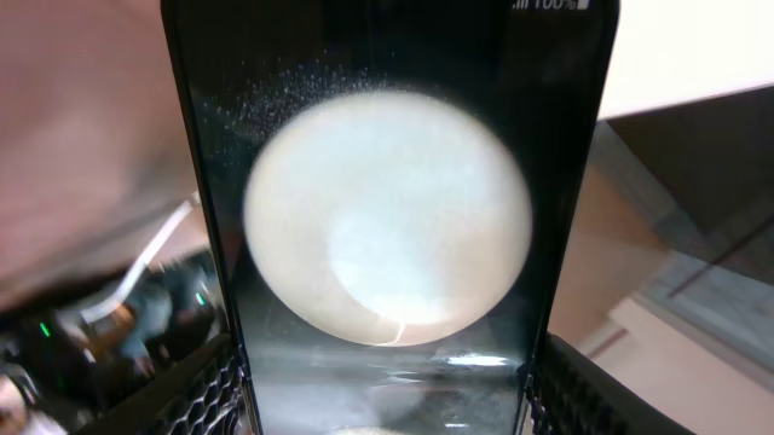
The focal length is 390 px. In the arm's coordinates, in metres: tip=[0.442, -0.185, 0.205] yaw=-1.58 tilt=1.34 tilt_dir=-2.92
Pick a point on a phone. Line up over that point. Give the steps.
Phone: pixel (387, 231)
Going straight down, the gripper lands at: (385, 356)
Error right in the picture ≈ 0.024 m
Error up in the picture ≈ 0.014 m
Picture right, in the arm's axes = (cos(yaw), sin(yaw)) = (cos(-1.58), sin(-1.58)) = (-0.009, -1.000)
Picture up, in the arm's axes = (-sin(yaw), cos(yaw)) = (1.000, -0.009)
Move = error right × picture right + error up × picture up = 0.024 × (-0.009, -1.000) + 0.014 × (1.000, -0.009) = (0.014, -0.024) m
Target = tip + move = (0.442, -0.185) + (0.014, -0.024) = (0.456, -0.209) m
Length of the move = √(0.014² + (-0.024)²) = 0.028 m
Lined up before moving (within 0.02 m)? 0.028 ≥ 0.02, so no
